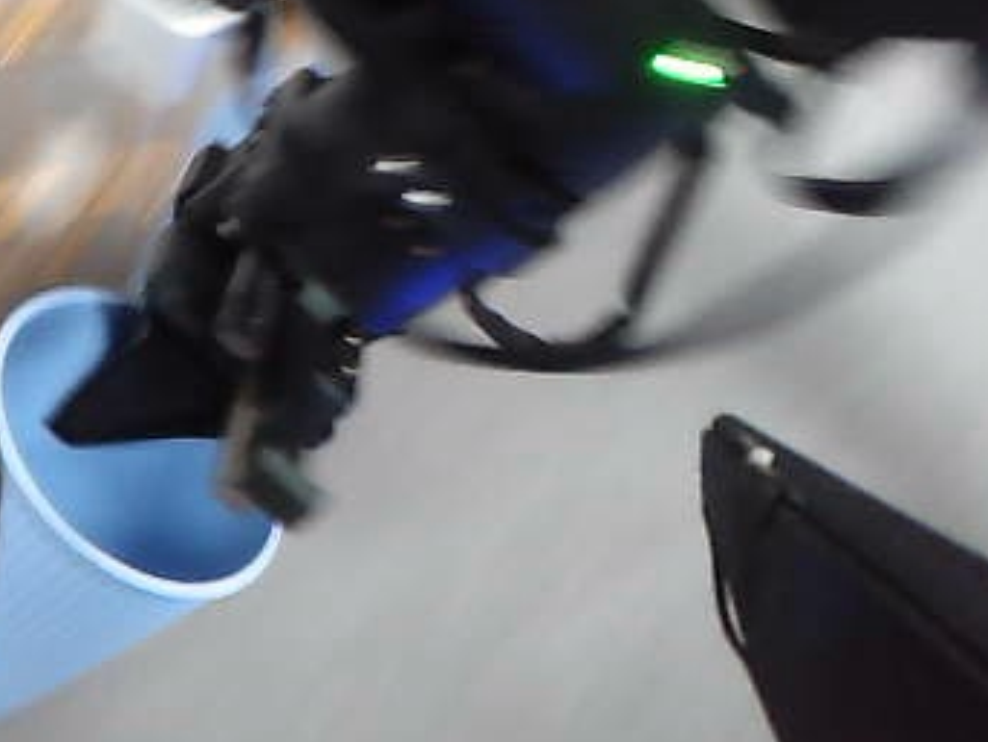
How much should the end effector move right or left, up or down, and forward or back to get to the blue cup?
A) 6.8 centimeters right / 16.3 centimeters up / 22.5 centimeters forward
B) 6.8 centimeters left / 16.3 centimeters up / 22.5 centimeters forward
C) 6.8 centimeters left / 16.3 centimeters down / 22.5 centimeters forward
D) 6.8 centimeters right / 16.3 centimeters down / 22.5 centimeters forward
Answer: C
